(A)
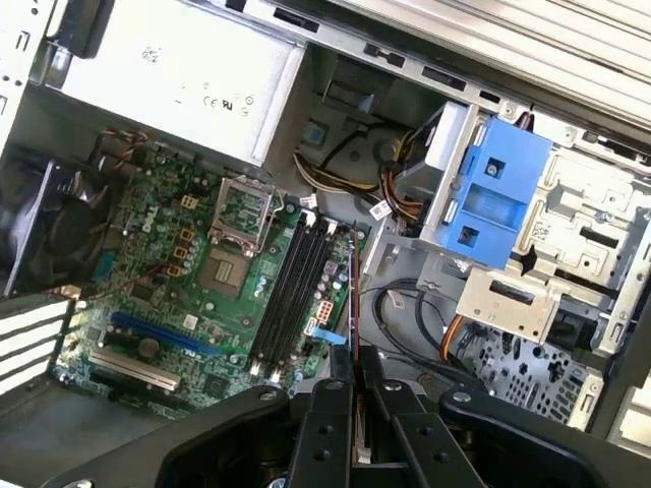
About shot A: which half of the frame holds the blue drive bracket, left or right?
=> right
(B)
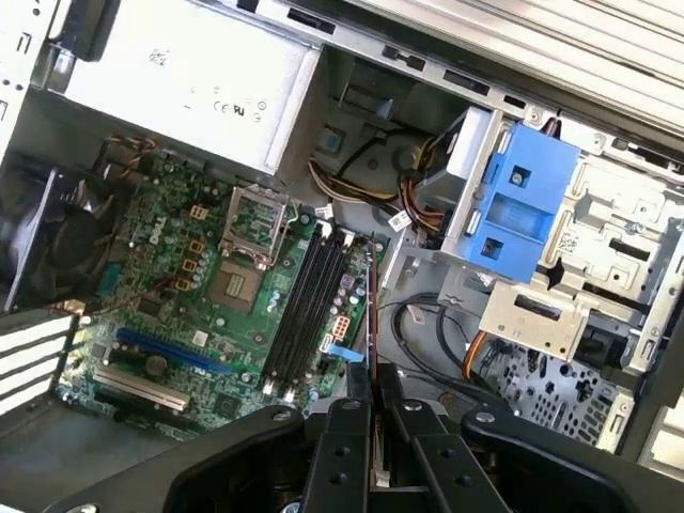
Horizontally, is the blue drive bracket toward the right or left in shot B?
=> right
